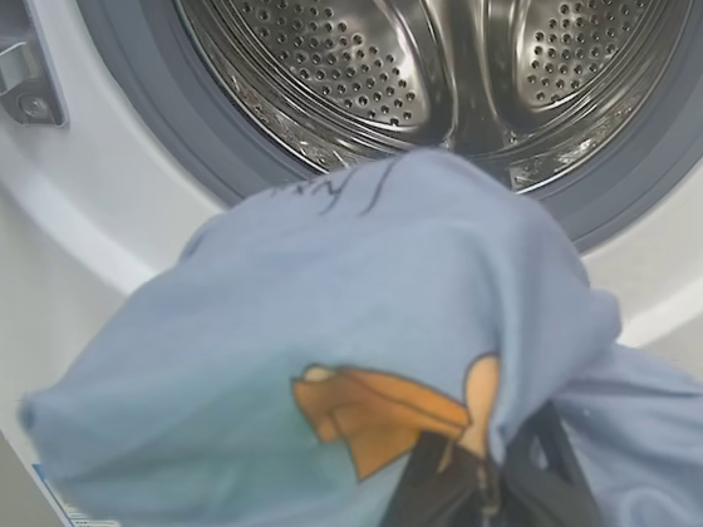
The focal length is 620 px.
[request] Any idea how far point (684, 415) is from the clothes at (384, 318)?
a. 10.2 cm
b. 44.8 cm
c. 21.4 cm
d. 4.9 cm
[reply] d. 4.9 cm
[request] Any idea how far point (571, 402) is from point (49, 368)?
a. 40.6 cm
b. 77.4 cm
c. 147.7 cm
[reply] a. 40.6 cm
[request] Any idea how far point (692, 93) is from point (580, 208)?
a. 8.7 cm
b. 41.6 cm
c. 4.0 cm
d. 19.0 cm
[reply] a. 8.7 cm
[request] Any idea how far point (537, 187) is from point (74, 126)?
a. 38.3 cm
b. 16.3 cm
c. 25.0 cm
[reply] c. 25.0 cm
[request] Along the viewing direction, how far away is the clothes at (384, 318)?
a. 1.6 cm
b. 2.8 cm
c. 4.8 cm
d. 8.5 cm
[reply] d. 8.5 cm
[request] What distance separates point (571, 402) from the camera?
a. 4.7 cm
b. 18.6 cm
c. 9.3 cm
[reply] c. 9.3 cm
